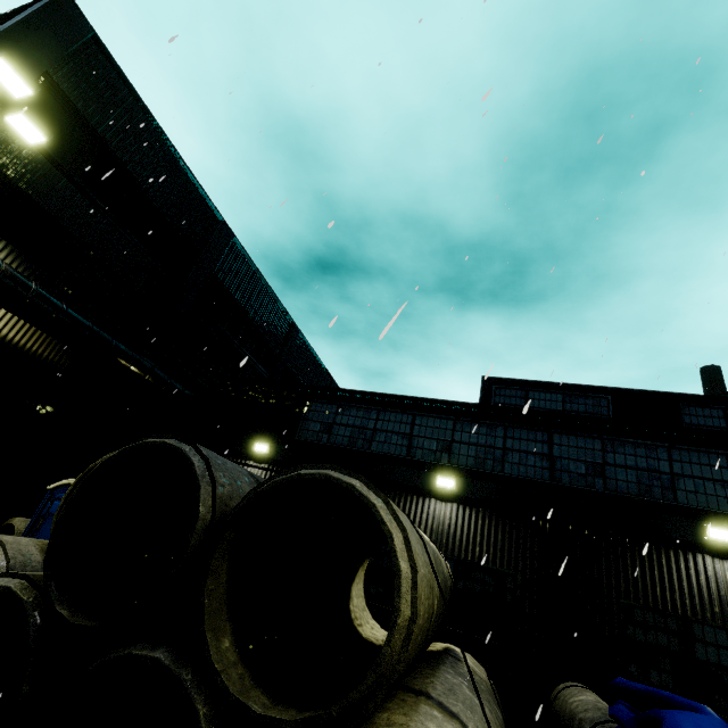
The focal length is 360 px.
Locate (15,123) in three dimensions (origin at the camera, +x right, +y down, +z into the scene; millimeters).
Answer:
(-8216, -5670, 8578)

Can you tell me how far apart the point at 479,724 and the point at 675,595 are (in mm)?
6865

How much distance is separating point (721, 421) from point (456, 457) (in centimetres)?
916

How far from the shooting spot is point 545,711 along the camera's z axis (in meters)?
6.98

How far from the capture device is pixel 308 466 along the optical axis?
3764mm

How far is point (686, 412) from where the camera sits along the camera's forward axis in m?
12.3

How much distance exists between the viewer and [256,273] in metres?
20.1

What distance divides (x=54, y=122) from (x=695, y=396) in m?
22.2

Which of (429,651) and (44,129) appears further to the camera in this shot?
(44,129)

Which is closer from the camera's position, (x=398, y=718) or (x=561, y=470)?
(x=398, y=718)

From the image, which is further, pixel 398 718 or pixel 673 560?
pixel 673 560

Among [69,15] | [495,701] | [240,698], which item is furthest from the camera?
[69,15]

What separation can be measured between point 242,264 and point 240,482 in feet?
54.7

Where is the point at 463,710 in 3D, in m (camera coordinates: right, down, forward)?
(1.03, 3.57, 3.75)

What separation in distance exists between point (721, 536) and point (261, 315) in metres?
19.9

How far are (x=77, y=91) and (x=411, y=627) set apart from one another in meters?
16.4

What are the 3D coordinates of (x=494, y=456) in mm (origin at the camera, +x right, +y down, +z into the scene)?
(3682, 2620, 10289)

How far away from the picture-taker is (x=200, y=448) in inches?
167

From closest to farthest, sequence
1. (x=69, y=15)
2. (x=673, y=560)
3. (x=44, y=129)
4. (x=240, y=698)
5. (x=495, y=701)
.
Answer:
(x=240, y=698) < (x=495, y=701) < (x=673, y=560) < (x=44, y=129) < (x=69, y=15)

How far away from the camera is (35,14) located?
32.9ft

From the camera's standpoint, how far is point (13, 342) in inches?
405

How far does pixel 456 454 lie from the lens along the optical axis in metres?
10.6

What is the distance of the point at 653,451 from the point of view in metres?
9.35
